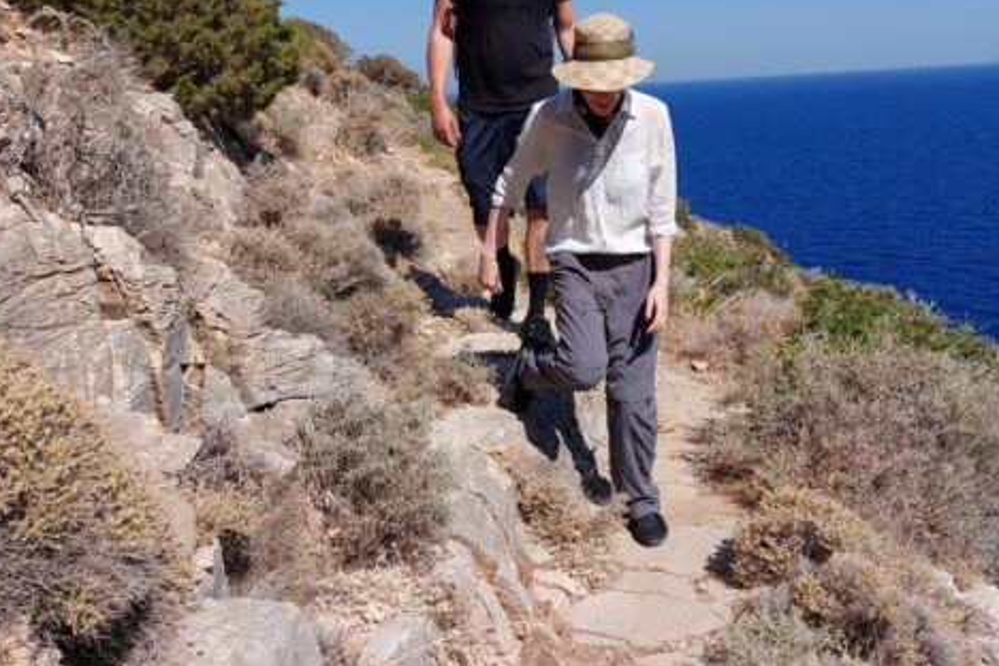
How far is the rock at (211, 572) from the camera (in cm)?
309.6
